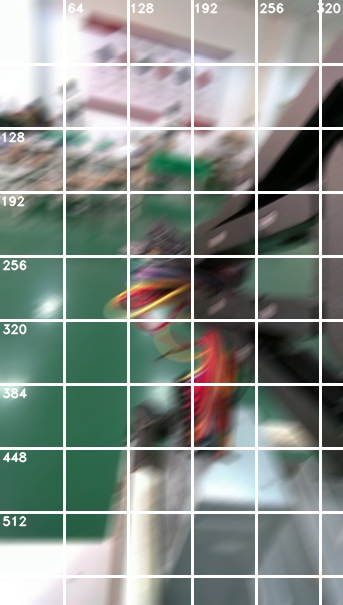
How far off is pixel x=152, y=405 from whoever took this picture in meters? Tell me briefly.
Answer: Its depth is about 0.36 meters.
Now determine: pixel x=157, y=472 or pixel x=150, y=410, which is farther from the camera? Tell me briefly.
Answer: Pixel x=150, y=410 lies farther out.
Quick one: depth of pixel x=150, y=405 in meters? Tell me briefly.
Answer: The depth is 0.35 meters.
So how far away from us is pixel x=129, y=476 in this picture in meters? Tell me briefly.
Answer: 0.30 meters, roughly.
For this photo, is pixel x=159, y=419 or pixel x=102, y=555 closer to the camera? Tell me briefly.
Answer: Should be pixel x=159, y=419.
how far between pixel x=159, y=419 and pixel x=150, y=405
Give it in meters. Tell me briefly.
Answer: My estimate is 0.02 meters.
